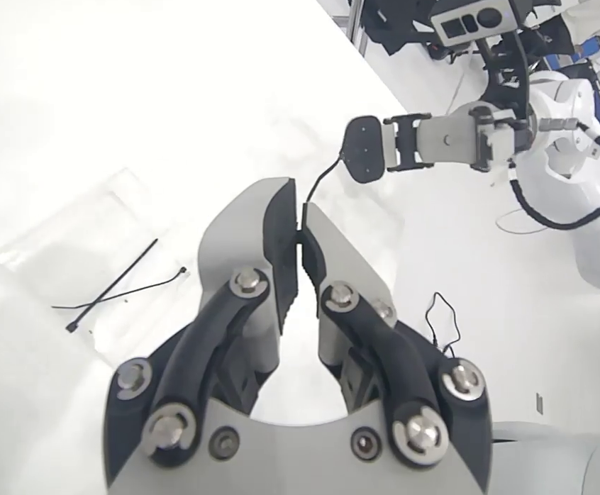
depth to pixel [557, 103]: 30 centimetres
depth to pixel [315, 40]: 46 centimetres
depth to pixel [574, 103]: 31 centimetres
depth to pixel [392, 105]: 57 centimetres
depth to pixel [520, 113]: 28 centimetres
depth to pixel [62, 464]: 21 centimetres
